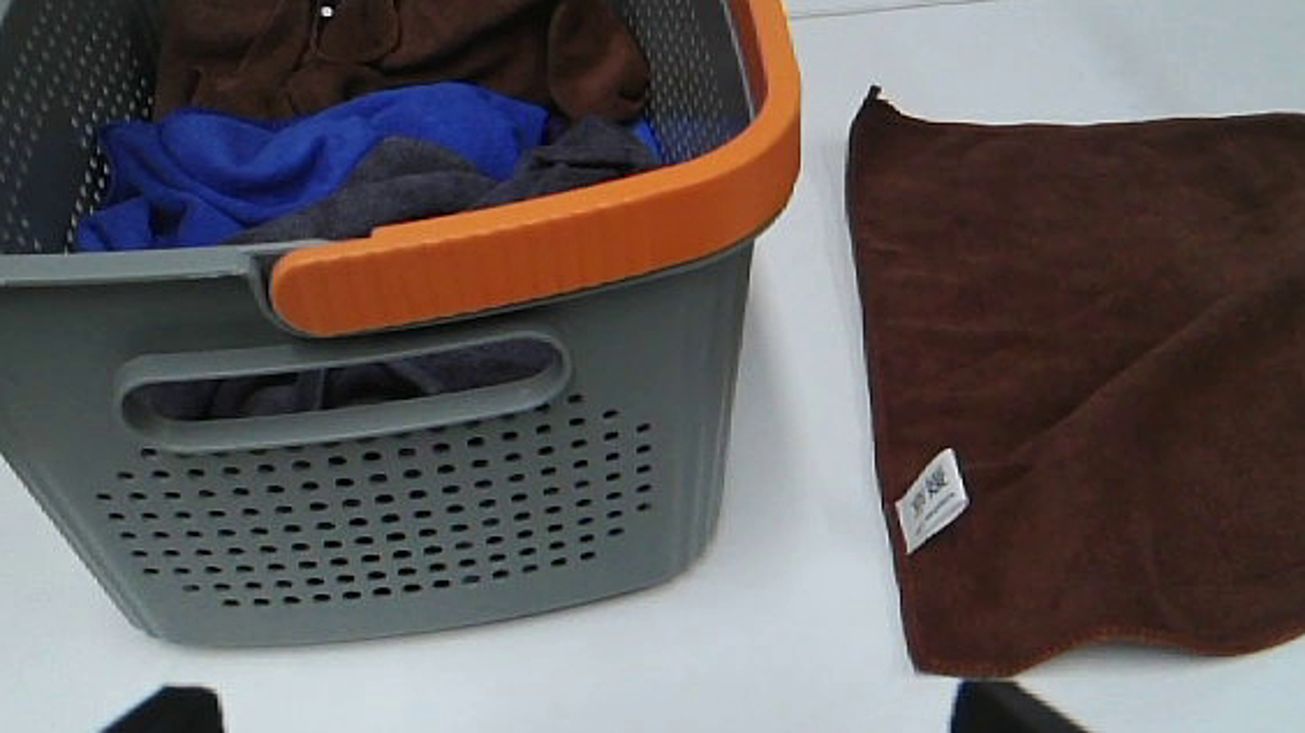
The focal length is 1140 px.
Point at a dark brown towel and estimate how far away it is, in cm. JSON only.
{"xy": [519, 28], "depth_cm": 53.5}
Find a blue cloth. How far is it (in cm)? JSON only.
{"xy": [195, 174], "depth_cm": 46.6}
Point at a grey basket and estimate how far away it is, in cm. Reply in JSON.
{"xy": [565, 486], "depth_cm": 36.1}
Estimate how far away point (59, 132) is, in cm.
46.2
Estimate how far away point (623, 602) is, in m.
0.43
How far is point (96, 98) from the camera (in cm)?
50.2
